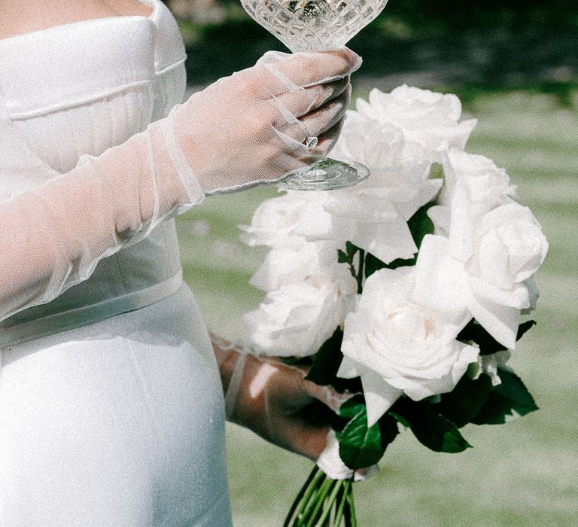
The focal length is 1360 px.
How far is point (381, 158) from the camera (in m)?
1.100
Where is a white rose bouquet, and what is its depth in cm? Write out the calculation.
Pixel: (398, 290)
Edges: (353, 522), (428, 92)
Apparent size = sqrt((428 - 353)^2 + (522 - 92)^2) = 436 px
Physical size ≈ 35.7 cm
Distance = focal length * physical size / apparent size = 1360 * 35.7 / 436 = 111.4 cm
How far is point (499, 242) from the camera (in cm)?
104.9
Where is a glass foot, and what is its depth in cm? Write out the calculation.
Pixel: (325, 176)
Edges: (275, 184), (369, 170)
Apparent size = sqrt((369 - 275)^2 + (184 - 170)^2) = 95 px
Physical size ≈ 7.4 cm
Distance = focal length * physical size / apparent size = 1360 * 7.4 / 95 = 105.9 cm
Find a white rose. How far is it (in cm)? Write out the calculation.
Pixel: (401, 344)
Edges: (366, 281), (428, 395)
Apparent size = sqrt((428 - 366)^2 + (395 - 281)^2) = 130 px
Physical size ≈ 10.3 cm
Distance = focal length * physical size / apparent size = 1360 * 10.3 / 130 = 107.8 cm
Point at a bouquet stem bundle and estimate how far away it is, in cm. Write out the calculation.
Pixel: (323, 503)
Edges: (287, 515), (352, 495)
Apparent size = sqrt((352 - 287)^2 + (515 - 495)^2) = 68 px
Physical size ≈ 6.0 cm
Distance = focal length * physical size / apparent size = 1360 * 6.0 / 68 = 120.0 cm
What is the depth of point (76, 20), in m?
1.021
